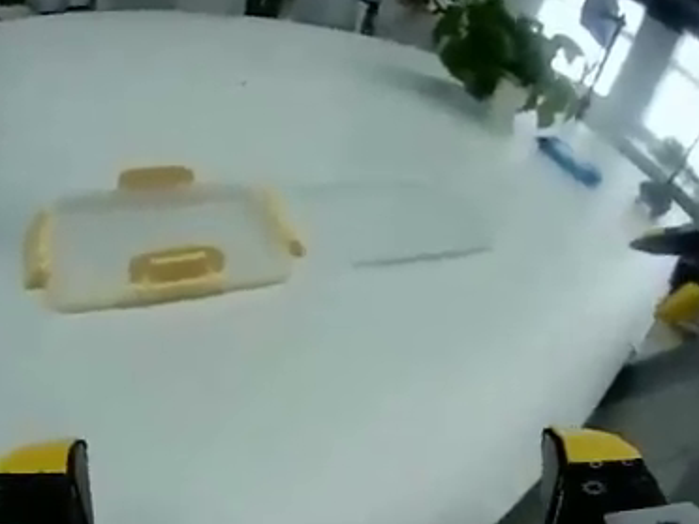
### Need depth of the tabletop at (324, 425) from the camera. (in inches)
8.4 inches

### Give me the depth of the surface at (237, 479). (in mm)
173 millimetres

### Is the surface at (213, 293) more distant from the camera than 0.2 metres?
yes

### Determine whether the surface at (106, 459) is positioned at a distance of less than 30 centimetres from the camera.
yes

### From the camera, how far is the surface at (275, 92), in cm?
54.8 centimetres

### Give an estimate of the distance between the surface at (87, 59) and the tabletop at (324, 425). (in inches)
25.3 inches

